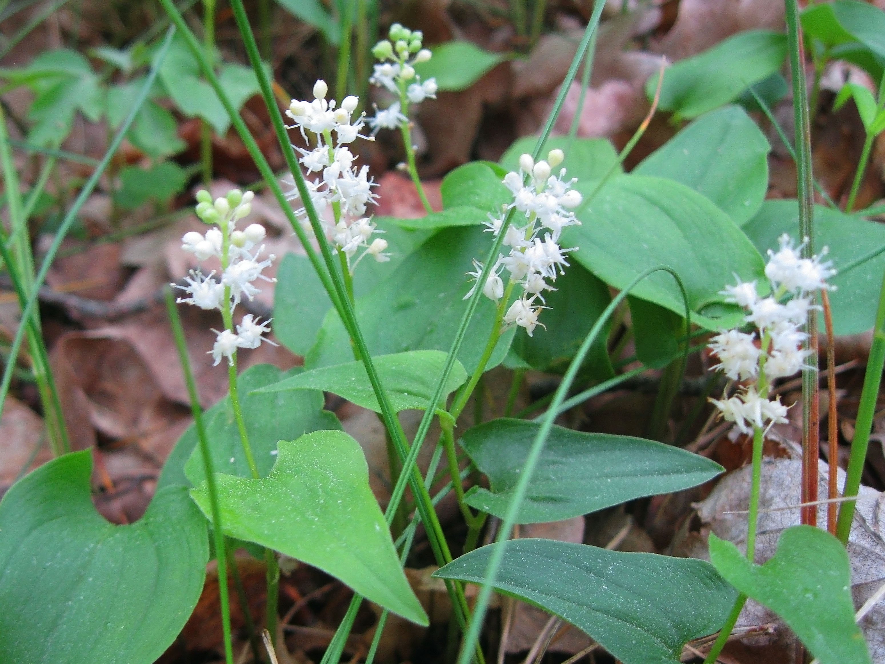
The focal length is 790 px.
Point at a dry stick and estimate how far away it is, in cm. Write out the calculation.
Location: (831, 416)
Endpoints: (824, 290), (834, 533)
Size in the image = √((834 − 824)² + (533 − 290)²) = 243 px
Physical size ≈ 4.4 cm
Distance = focal length × physical size ÷ size in the image = 790 × 4.4 ÷ 243 = 14.3 cm
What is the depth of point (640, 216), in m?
0.167
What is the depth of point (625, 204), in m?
0.169
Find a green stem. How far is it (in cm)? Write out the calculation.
Location: (486, 351)
Endpoints: (456, 419), (512, 281)
Size in the image = √((512 − 456)² + (419 − 281)²) = 149 px
Physical size ≈ 2.6 cm
Distance = focal length × physical size ÷ size in the image = 790 × 2.6 ÷ 149 = 13.8 cm
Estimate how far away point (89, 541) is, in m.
0.148
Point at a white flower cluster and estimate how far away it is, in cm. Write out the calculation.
Location: (769, 334)
Endpoints: (737, 426), (806, 240)
Size in the image = √((806 − 737)² + (426 − 240)²) = 198 px
Physical size ≈ 2.9 cm
Distance = focal length × physical size ÷ size in the image = 790 × 2.9 ÷ 198 = 11.6 cm
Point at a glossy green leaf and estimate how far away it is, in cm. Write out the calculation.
Location: (574, 469)
Endpoints: (473, 462), (721, 471)
Size in the image = √((721 − 473)² + (471 − 462)²) = 248 px
Physical size ≈ 4.4 cm
Distance = focal length × physical size ÷ size in the image = 790 × 4.4 ÷ 248 = 14.0 cm
